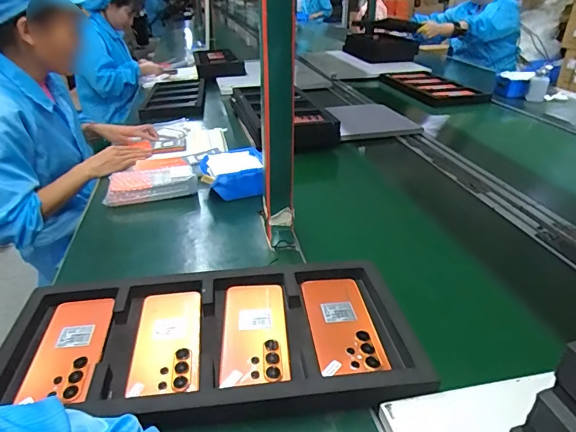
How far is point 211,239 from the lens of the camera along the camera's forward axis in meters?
0.734

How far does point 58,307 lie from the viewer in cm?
55.2

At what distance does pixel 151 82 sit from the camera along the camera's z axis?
78.47 inches

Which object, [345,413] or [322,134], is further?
[322,134]

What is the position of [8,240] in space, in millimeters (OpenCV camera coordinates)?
(-590, 53, 855)

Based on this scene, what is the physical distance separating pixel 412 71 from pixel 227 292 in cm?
165.6

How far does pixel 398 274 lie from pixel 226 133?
68.7cm

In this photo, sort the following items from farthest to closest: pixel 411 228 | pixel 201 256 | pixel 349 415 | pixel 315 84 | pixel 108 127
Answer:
pixel 315 84 > pixel 411 228 > pixel 108 127 > pixel 201 256 > pixel 349 415

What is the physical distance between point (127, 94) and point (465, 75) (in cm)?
182.7

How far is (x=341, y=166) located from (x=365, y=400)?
0.829 meters

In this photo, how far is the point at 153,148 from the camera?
111.7 centimetres

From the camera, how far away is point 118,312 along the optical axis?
0.541m

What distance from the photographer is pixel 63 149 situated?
969mm

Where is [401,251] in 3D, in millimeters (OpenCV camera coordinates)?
(344, 109, 1328)

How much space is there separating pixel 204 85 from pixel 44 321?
1408mm

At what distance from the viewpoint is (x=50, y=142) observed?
0.932 meters

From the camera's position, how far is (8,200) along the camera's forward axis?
0.811 metres

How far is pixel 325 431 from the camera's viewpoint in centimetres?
43.3

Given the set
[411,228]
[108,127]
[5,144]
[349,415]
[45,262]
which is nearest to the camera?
[349,415]

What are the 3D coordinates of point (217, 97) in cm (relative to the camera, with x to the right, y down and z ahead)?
(-27.5, -46.2, 162.7)

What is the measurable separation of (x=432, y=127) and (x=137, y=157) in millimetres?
1777

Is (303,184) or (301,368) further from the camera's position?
(303,184)

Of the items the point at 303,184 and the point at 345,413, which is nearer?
the point at 345,413
